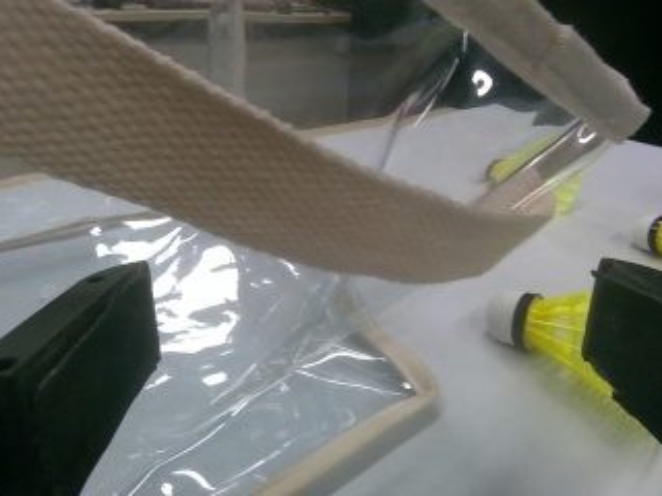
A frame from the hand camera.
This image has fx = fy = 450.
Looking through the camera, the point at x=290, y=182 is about 0.073 m away.
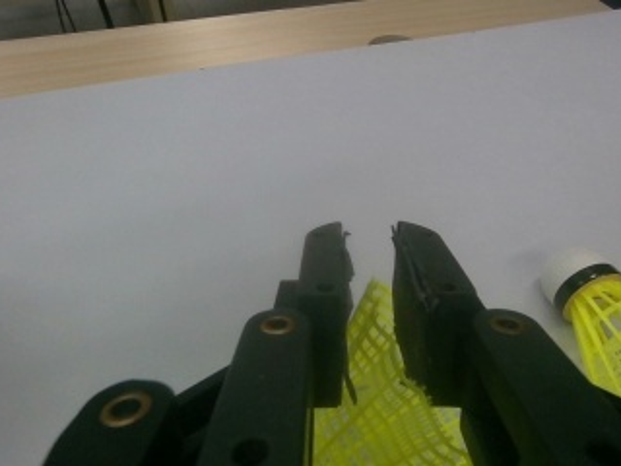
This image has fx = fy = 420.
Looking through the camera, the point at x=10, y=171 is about 0.198 m away.
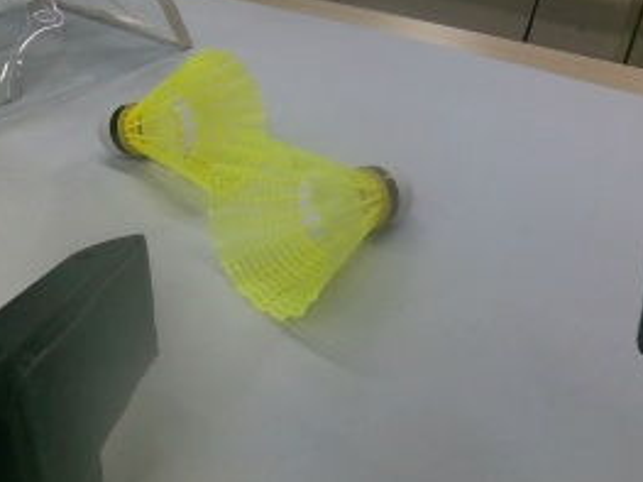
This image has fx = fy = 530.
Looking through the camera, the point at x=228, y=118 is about 0.266 m away.
